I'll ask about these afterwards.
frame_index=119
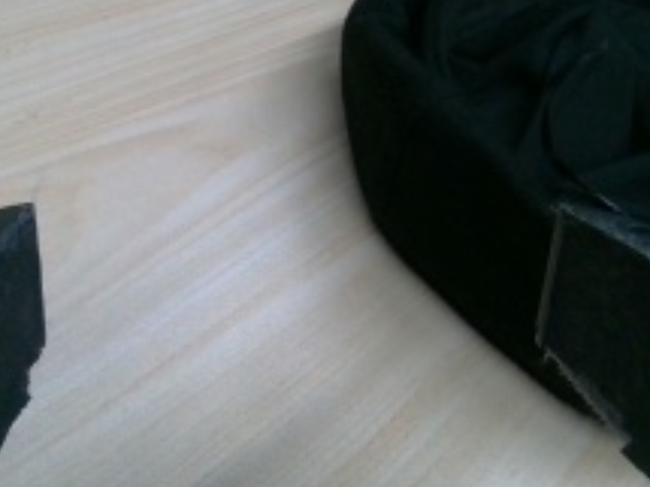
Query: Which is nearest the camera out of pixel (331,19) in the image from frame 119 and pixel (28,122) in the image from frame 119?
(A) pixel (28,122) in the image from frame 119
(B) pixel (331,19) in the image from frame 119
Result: A
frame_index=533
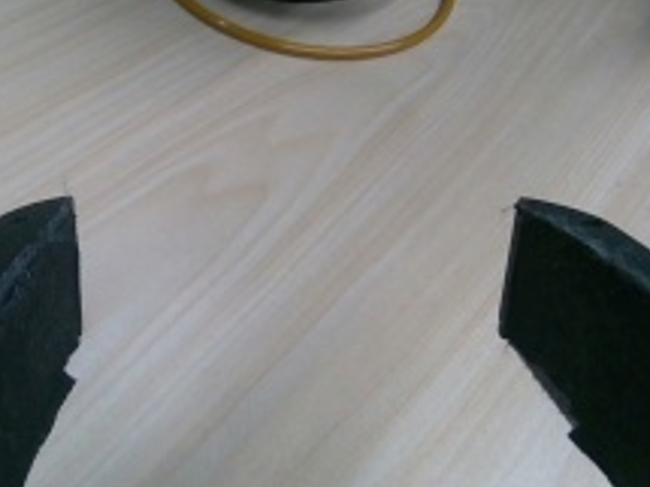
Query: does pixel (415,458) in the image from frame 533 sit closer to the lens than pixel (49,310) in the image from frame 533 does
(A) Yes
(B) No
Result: B
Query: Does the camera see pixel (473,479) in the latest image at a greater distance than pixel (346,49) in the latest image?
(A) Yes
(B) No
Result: B
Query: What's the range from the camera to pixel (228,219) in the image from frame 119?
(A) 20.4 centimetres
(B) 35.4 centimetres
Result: A
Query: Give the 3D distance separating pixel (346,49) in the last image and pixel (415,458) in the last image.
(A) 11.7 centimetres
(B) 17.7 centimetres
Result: B
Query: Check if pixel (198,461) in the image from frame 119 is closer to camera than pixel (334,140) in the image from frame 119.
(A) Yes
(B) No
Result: A
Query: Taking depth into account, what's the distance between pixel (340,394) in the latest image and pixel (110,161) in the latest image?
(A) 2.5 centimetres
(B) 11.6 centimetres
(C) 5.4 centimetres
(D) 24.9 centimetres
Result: B
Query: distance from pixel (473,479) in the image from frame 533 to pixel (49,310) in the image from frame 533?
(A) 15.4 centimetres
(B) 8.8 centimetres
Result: A
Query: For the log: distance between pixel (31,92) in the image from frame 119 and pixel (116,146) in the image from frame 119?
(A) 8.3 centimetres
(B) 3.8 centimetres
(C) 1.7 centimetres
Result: B
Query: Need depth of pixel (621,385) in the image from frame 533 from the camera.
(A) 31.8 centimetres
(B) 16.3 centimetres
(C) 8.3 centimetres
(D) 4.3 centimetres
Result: C
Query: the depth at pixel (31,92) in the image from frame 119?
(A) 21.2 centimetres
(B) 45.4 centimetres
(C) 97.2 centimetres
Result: A
